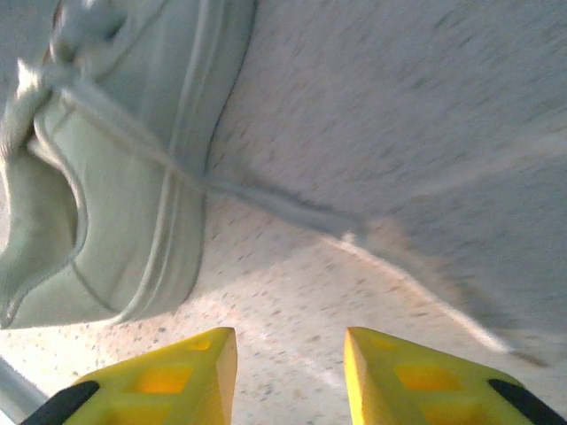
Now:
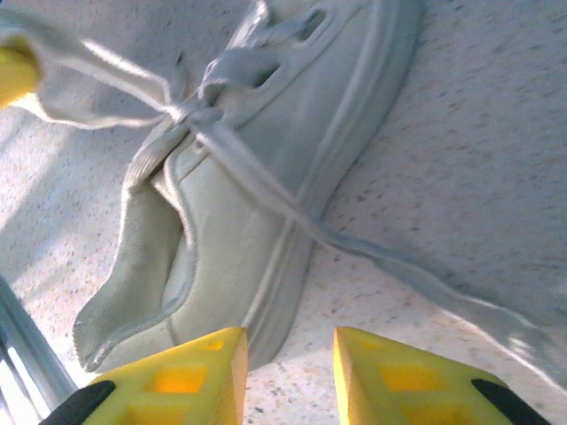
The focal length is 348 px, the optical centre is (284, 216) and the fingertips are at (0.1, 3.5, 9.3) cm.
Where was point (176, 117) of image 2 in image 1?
[34, 76]
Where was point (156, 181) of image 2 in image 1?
[33, 145]
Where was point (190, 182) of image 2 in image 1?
[64, 138]
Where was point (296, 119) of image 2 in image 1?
[154, 66]
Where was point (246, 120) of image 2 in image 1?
[106, 72]
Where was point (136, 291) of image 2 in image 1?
[39, 252]
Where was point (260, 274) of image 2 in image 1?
[154, 212]
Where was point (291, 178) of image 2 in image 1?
[161, 124]
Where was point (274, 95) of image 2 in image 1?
[127, 46]
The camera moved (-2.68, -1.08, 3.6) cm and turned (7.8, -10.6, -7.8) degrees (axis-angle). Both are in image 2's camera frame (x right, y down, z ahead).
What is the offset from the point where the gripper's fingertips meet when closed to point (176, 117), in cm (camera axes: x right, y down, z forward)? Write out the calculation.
Match in image 1: (34, 76)
Lens distortion: small, but the point shifts too little to triangulate reliably
Depth by eye ~ 13.7 cm
Right of the camera = (x - centre x) * depth / focal length = (176 - 284) * 13.7 / 348 = -4.3 cm
Down from the camera = (y - centre y) * depth / focal length = (117 - 216) * 13.7 / 348 = -3.9 cm
From the fingertips = (right, down, depth) - fingertips = (-4.3, -3.9, 13.7) - (0.1, 3.5, 9.3) = (-4.4, -7.4, 4.4) cm
Is that point where the fingertips would close? no
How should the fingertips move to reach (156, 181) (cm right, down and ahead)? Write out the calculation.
Match in image 1: (33, 145)
Lens distortion: too large to triangulate
Depth by eye ~ 14.4 cm
Right of the camera = (x - centre x) * depth / focal length = (156 - 284) * 14.4 / 348 = -5.3 cm
Down from the camera = (y - centre y) * depth / focal length = (181 - 216) * 14.4 / 348 = -1.4 cm
From the fingertips = (right, down, depth) - fingertips = (-5.3, -1.4, 14.4) - (0.1, 3.5, 9.3) = (-5.4, -4.9, 5.1) cm
Is that point where the fingertips would close? no
